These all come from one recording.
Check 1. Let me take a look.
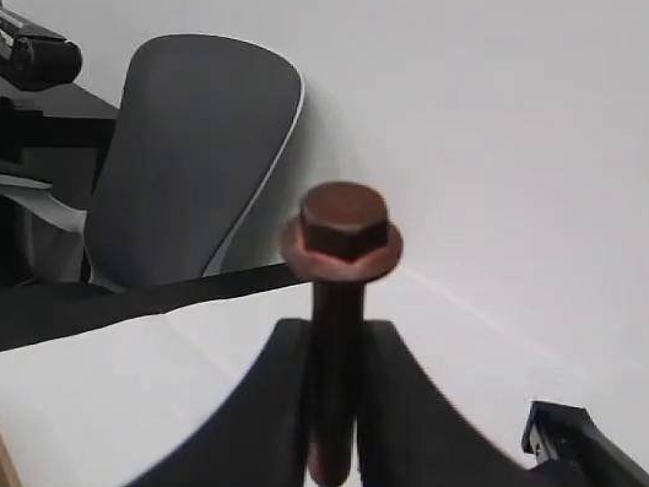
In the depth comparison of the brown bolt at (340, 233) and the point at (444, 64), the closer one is the brown bolt at (340, 233).
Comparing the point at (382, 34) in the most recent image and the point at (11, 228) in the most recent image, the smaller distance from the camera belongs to the point at (382, 34) in the most recent image.
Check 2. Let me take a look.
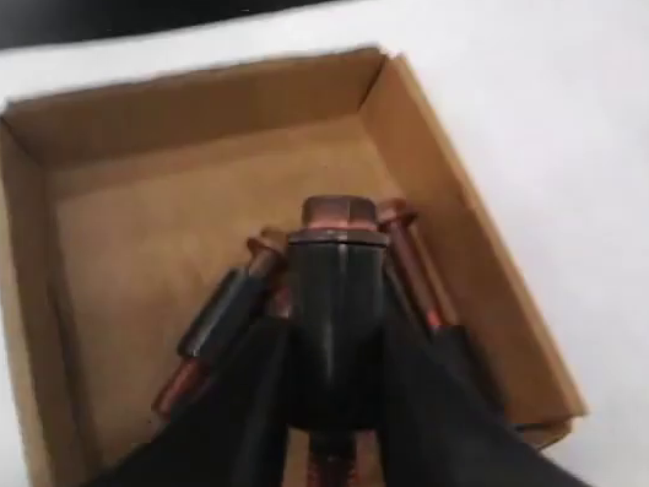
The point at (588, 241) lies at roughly 26.6 cm from the camera.
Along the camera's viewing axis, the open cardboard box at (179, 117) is 23.2 cm out.
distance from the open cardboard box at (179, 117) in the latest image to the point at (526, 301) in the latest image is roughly 14.4 cm
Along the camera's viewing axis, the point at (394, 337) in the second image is 10.7 cm out.
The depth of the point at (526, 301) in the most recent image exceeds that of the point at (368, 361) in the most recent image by 9.3 cm.
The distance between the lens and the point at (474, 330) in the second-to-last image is 77.7 cm.
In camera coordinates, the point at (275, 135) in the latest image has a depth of 25.8 cm.
